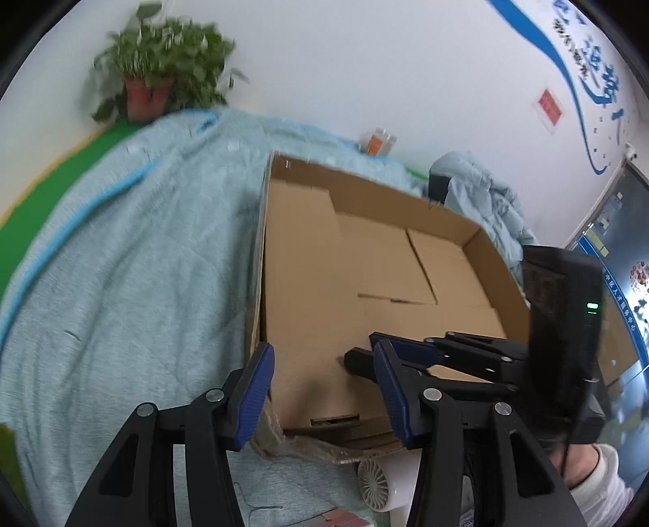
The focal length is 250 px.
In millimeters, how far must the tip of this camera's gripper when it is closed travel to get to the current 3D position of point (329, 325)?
57

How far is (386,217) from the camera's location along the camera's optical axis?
1.388 ft

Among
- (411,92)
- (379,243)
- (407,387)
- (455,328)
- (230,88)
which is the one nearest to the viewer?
(407,387)

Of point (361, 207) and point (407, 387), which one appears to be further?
point (361, 207)

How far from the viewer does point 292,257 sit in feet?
0.711

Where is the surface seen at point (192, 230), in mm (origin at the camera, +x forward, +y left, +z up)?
(273, 161, 63)

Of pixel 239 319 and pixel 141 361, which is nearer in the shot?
pixel 141 361

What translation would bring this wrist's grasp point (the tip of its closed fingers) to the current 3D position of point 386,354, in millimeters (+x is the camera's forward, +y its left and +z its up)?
(-30, -27, 4)

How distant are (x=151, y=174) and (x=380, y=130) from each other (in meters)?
0.738

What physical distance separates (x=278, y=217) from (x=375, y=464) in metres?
0.241

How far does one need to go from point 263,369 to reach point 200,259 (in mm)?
200

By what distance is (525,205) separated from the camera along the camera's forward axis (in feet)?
3.661

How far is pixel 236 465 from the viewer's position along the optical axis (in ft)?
0.478

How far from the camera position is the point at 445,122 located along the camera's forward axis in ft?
2.425

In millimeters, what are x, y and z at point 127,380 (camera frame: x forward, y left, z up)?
(148, 164, -83)

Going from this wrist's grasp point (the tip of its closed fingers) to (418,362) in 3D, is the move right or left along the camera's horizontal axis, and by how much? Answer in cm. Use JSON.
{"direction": "right", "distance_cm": 6.8}

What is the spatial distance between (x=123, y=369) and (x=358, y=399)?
193 millimetres

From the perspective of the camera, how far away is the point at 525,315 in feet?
1.114

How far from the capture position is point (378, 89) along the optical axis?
2.088 feet

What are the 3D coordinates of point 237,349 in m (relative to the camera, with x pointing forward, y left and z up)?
(0.210, 0.078, -0.061)

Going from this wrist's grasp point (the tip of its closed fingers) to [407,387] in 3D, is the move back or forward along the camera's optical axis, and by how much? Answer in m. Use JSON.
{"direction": "back", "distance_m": 0.054}

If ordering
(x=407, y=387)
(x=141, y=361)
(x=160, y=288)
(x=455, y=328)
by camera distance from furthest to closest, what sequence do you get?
(x=455, y=328), (x=160, y=288), (x=141, y=361), (x=407, y=387)

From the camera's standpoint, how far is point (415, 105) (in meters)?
0.685

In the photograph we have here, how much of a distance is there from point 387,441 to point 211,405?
14.4 centimetres

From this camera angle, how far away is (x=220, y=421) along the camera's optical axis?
0.064m

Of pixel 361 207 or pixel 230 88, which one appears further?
pixel 230 88

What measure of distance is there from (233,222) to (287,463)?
280mm
